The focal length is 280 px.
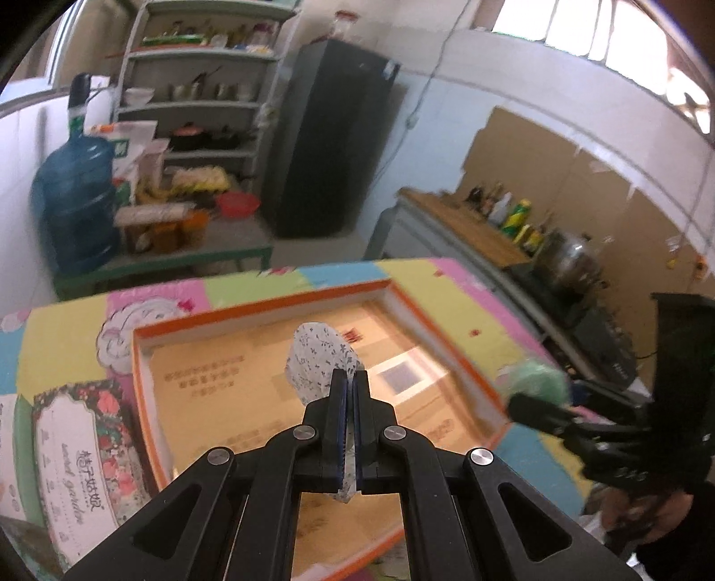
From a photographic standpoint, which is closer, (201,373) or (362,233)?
(201,373)

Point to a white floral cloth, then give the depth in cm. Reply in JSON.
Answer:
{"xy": [319, 362], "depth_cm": 13.7}

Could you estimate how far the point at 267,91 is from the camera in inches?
53.54

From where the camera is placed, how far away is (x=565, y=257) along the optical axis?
28.44 inches

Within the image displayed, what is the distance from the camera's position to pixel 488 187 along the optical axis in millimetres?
1293

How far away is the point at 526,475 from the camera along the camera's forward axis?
21.5cm

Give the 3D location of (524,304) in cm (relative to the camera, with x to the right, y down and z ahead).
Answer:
(55.8, -0.6, 76.8)

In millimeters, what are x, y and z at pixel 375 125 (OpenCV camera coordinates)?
(165, -1289, 1672)

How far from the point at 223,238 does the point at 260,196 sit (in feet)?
4.68

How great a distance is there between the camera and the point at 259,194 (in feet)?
6.78

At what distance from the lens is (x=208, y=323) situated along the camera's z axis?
0.744 ft

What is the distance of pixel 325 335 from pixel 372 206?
2145 millimetres

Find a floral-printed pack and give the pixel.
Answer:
[84, 461]

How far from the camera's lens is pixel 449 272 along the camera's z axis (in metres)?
0.50

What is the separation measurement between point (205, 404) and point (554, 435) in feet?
0.80

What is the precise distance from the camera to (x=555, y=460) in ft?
0.77

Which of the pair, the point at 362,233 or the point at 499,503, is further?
the point at 362,233

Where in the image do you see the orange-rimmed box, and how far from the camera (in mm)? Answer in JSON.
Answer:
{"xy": [258, 309], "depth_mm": 255}

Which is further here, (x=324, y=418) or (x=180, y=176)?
(x=180, y=176)

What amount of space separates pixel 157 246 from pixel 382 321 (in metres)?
0.78
